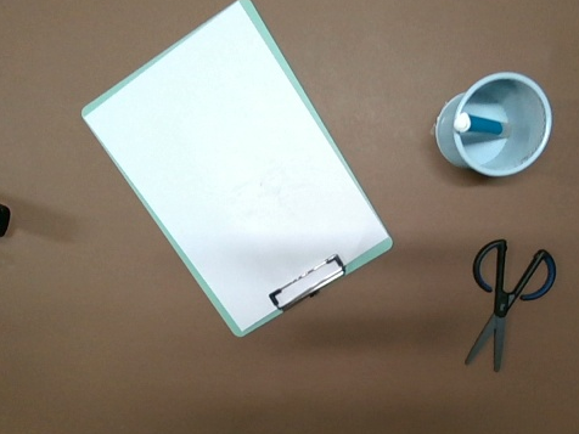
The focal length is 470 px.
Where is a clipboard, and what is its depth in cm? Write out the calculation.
Location: (214, 134)
Endpoints: (161, 52), (319, 289)
Apparent size = sqrt((319 - 161)^2 + (289 - 52)^2) = 285 px
Actual size: about 30.9 cm
Distance from the camera = focal length * actual size / apparent size = 470 * 30.9 / 285 = 51.0 cm
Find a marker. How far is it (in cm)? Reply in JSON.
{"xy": [466, 124], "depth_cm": 40.7}
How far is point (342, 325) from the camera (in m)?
0.574
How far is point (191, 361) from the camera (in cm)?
58.6
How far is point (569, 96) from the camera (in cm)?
51.2
